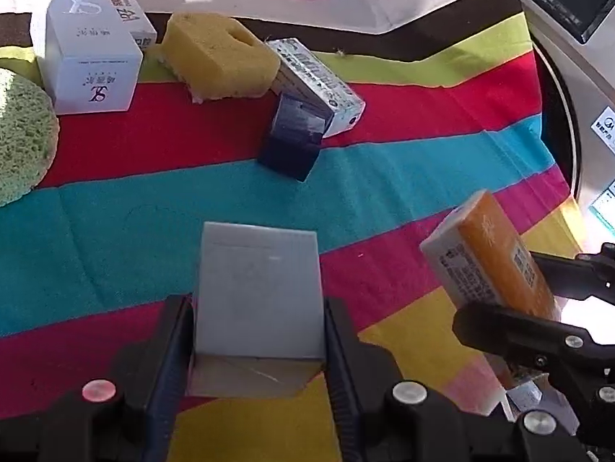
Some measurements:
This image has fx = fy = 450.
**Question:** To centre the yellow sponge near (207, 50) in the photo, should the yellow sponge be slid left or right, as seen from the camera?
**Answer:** right

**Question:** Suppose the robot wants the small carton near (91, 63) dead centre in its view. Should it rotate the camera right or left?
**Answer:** left

